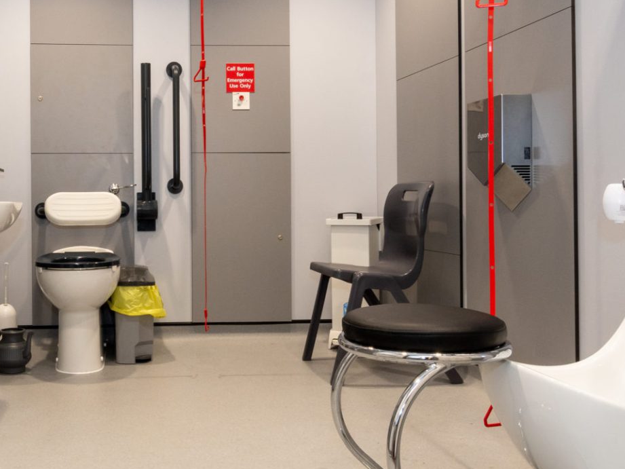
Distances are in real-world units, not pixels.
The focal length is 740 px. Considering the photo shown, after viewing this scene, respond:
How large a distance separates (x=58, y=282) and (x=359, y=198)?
77.2 inches

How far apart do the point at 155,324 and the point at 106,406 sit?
1.44 m

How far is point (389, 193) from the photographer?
12.2ft

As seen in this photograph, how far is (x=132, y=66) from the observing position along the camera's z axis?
407 centimetres

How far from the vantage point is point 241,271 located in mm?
4271

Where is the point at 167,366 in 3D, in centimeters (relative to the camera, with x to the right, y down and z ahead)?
(-68, 62, 345)

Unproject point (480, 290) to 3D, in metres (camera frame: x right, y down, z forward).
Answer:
(0.68, 0.22, 3.26)

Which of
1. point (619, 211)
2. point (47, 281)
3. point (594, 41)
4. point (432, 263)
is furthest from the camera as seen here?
point (432, 263)

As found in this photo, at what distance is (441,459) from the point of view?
91.2 inches

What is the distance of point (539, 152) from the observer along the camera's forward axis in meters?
2.79

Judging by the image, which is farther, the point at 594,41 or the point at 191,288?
the point at 191,288

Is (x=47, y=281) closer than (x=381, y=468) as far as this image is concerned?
No

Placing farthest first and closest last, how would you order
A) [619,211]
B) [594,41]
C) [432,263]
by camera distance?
[432,263] → [594,41] → [619,211]

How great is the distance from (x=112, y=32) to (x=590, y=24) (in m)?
2.57

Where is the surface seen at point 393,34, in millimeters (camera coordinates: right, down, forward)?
(433, -1107, 4142)

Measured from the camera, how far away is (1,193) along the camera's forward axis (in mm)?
3890

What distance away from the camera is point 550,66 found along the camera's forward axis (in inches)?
107

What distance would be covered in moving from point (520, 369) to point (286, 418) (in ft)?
3.89

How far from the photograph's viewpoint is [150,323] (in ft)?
11.7

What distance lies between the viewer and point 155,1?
4084 millimetres

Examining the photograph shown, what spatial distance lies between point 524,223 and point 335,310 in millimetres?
1274

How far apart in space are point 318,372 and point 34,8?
8.26 ft
